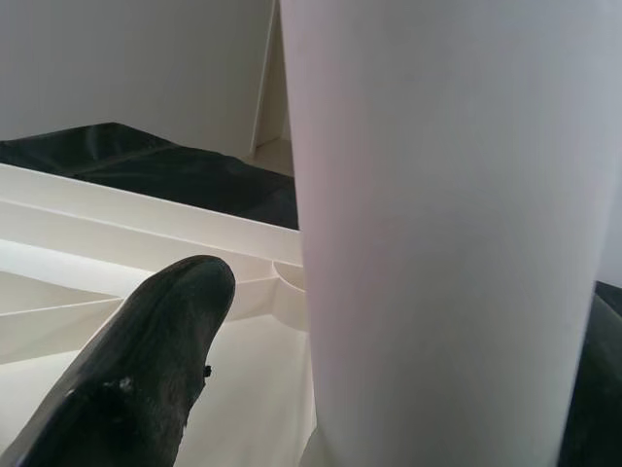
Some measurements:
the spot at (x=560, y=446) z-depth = 61 mm
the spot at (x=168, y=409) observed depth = 67 mm
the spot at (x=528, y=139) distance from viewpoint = 44 mm
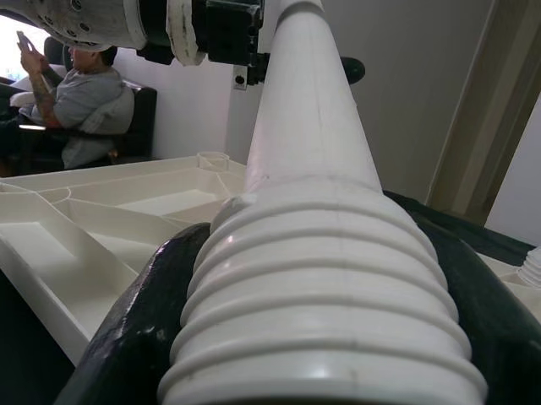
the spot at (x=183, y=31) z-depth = 192 mm
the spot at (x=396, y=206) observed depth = 65 mm
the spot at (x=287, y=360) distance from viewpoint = 51 mm
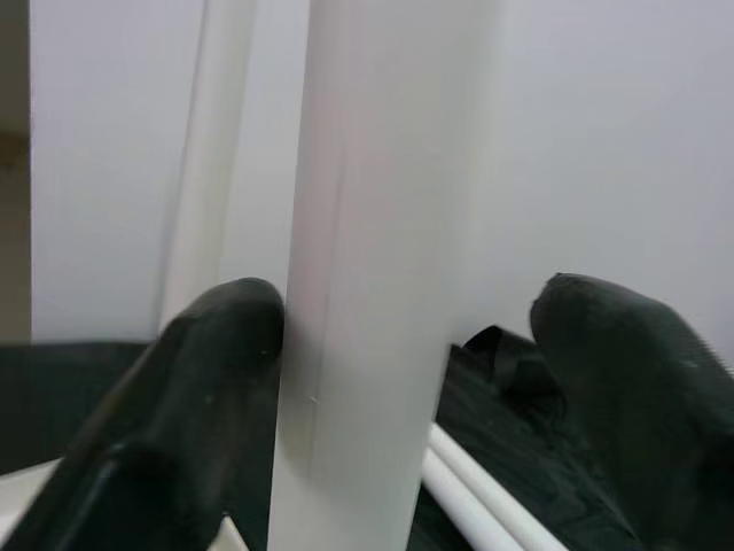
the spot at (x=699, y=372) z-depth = 62 mm
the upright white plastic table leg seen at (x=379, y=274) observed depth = 82 mm
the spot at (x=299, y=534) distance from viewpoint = 100 mm
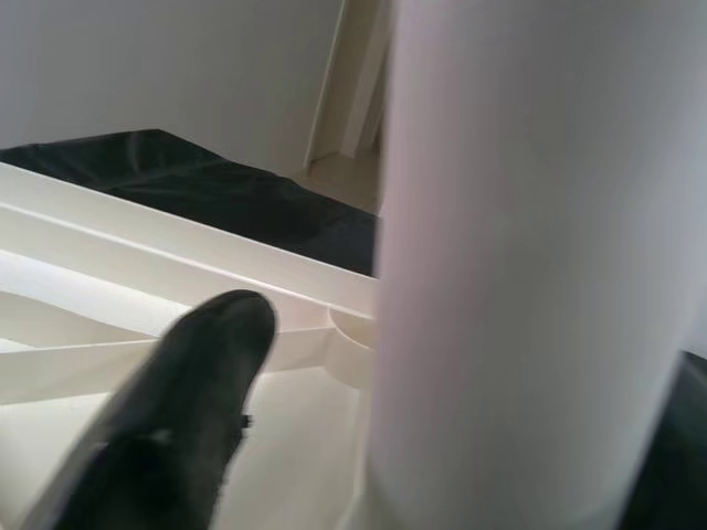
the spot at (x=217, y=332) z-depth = 76 mm
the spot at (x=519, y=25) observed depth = 80 mm
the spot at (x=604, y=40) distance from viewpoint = 78 mm
